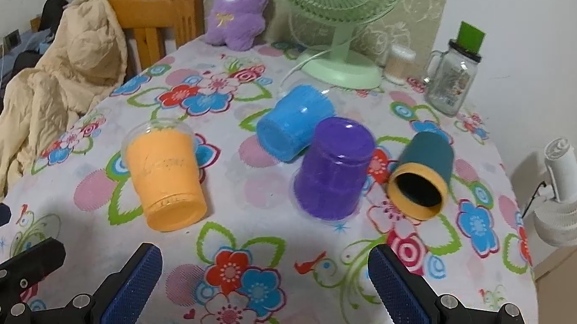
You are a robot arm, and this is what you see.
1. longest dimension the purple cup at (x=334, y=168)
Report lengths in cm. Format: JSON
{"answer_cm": 9.2}
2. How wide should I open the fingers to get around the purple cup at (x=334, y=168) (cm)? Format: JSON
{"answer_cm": 5.7}
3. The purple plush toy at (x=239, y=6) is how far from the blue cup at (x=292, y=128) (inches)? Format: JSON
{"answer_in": 14.3}
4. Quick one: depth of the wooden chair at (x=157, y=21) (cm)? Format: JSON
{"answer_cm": 57.2}
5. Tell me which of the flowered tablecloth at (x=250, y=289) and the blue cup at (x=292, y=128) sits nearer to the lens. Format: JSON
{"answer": "flowered tablecloth"}
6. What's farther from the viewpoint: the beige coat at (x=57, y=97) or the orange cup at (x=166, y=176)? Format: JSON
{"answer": "beige coat"}
